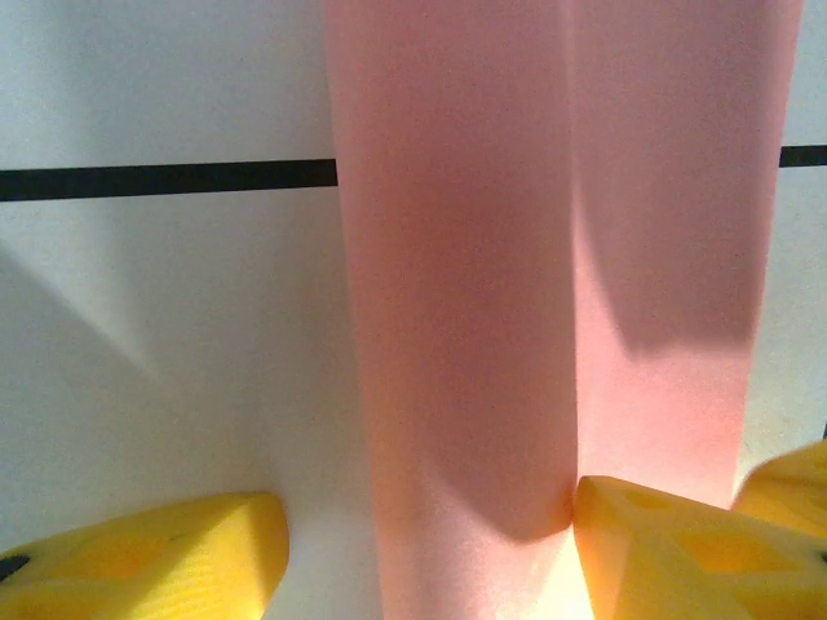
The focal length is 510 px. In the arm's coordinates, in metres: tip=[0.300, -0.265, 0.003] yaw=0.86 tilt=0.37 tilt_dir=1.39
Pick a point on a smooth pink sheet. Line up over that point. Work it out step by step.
Smooth pink sheet: at (507, 129)
Where the gripper would land: (418, 499)
Gap right in the picture ≈ 0.012 m
Gap up in the picture ≈ 0.064 m
Picture right, in the arm's axes = (cos(yaw), sin(yaw)) = (cos(0.86), sin(0.86)) = (0.652, 0.758)
Picture up, in the arm's axes = (-sin(yaw), cos(yaw)) = (-0.758, 0.652)
Move = gap right × picture right + gap up × picture up = 0.012 × (0.652, 0.758) + 0.064 × (-0.758, 0.652) = (-0.041, 0.051) m
New position = tip + move = (0.300, -0.265) + (-0.041, 0.051) = (0.259, -0.214) m
Length of the move = √((-0.041)² + 0.051²) = 0.065 m
Lined up already (within 0.02 m)? 0.065 ≥ 0.02, so no
